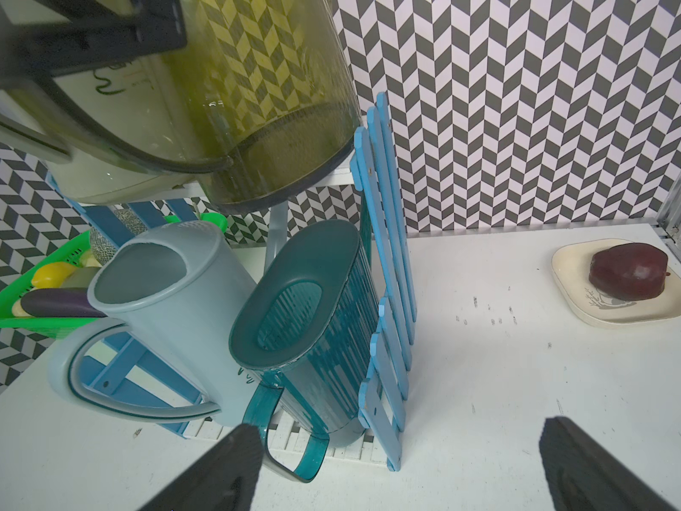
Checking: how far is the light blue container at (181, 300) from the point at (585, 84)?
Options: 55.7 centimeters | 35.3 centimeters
55.7 centimeters
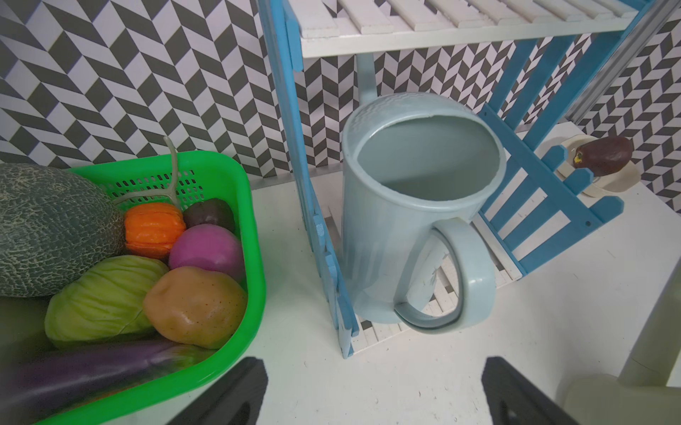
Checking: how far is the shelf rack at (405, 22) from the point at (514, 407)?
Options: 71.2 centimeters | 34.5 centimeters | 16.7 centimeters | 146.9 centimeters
16.7 centimeters
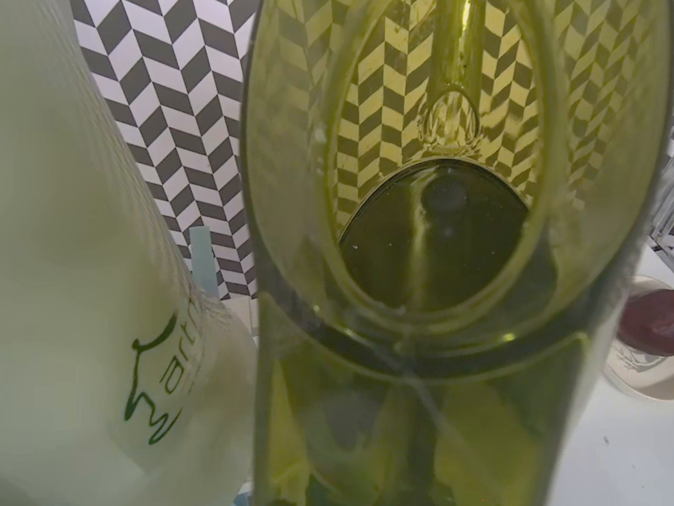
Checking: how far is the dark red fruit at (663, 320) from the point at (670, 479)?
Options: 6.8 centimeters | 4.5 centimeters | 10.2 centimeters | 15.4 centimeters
15.4 centimeters
